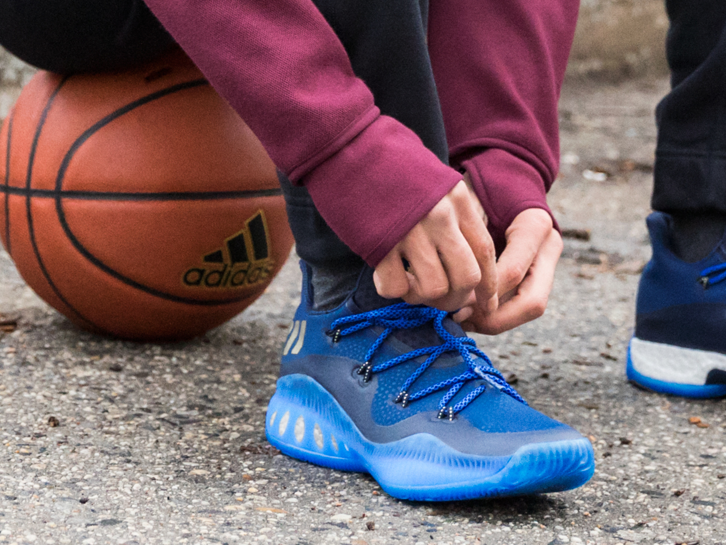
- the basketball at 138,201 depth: 120.1 centimeters
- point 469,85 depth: 107.8 centimeters
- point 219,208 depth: 121.0 centimeters
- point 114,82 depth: 122.0 centimeters
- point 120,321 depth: 124.7 centimeters
